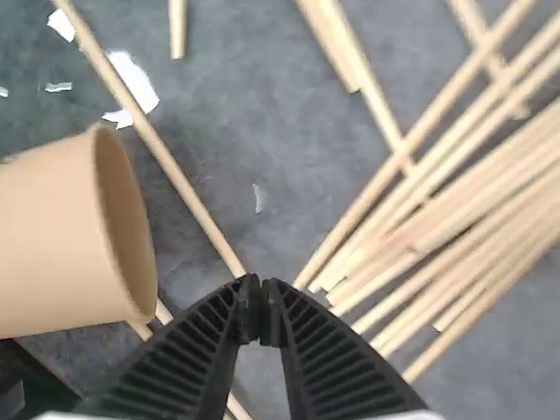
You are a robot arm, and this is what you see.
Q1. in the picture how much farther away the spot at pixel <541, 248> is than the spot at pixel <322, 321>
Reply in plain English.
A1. The gap is 0.093 m.

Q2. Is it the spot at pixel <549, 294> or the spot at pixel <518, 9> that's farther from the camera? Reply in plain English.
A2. The spot at pixel <549, 294>, I'd say.

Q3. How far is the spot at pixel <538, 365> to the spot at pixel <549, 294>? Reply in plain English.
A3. They're about 0.041 m apart.

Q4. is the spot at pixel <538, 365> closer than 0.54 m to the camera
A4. yes

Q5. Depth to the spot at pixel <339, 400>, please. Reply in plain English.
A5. 0.084 m, roughly.

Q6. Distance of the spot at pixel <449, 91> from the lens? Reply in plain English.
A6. Its depth is about 0.186 m.

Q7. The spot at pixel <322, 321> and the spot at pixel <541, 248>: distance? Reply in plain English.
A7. 0.147 m

